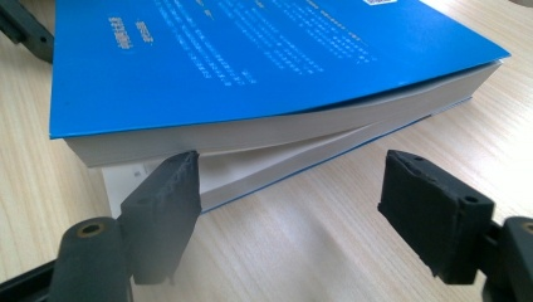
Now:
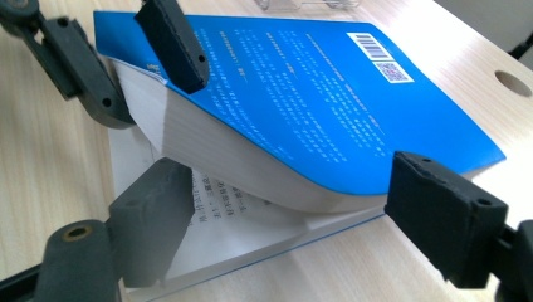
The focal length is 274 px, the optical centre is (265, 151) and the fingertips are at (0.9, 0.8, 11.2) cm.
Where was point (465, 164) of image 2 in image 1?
[461, 65]
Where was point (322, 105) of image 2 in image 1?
[296, 29]
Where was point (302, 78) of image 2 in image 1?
[273, 11]
